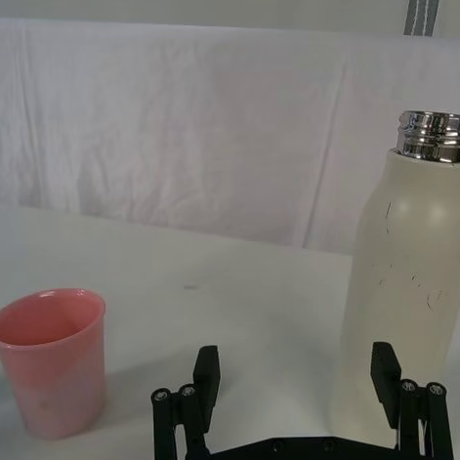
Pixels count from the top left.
Longest visible extent of the cup lid? -> 101 millimetres
What depth would a depth sensor at the camera report for the cup lid? -> 231 millimetres
